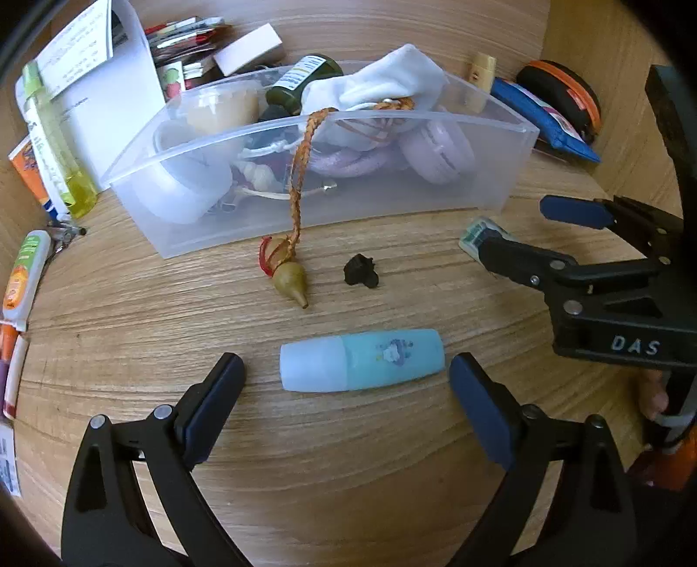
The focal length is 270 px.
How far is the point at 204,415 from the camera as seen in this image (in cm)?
7.0

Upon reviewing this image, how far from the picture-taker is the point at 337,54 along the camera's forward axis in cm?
26.2

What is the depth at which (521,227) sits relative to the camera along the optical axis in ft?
0.58

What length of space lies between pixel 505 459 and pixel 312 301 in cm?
11.1

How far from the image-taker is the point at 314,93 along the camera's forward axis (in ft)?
0.39

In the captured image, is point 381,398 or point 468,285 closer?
point 381,398

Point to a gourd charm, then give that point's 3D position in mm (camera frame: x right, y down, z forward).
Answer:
[290,279], at (-28, -1, 128)

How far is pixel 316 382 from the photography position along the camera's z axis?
0.10m

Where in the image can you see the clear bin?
(519, 131)

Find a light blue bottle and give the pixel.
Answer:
(362, 360)

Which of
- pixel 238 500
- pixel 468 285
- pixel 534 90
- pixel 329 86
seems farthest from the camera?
pixel 534 90

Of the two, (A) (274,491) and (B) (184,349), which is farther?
(B) (184,349)

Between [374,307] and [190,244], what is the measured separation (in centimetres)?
12.0

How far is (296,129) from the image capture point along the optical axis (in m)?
0.10

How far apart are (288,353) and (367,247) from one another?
80 mm

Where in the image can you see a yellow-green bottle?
(57, 144)

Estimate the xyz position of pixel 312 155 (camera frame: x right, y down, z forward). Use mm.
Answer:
(-17, -61, 119)

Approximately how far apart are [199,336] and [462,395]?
129 mm

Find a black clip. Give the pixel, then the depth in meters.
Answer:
(360, 273), 0.139 meters

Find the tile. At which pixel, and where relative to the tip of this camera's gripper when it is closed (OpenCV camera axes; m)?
[473, 231], offset (0.079, -0.066, 0.023)

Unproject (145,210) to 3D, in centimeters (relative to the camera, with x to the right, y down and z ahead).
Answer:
(-11.3, -4.0, 11.4)

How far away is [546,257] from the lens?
0.293 feet

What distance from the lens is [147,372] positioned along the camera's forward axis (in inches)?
4.26
